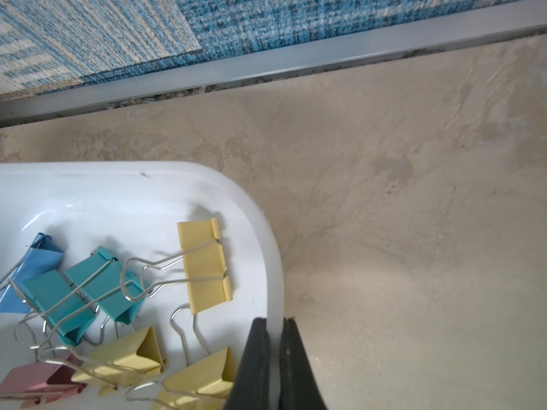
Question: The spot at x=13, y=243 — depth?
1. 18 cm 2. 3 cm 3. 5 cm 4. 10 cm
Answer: 1

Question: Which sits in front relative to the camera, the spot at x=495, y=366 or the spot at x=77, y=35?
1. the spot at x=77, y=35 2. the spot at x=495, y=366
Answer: 2

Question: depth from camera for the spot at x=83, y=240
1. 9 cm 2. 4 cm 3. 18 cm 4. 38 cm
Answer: 3

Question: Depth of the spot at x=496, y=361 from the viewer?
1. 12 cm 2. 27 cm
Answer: 1

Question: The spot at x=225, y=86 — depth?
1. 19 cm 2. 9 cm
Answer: 1

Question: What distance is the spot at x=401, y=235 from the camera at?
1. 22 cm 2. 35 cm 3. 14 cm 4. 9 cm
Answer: 3

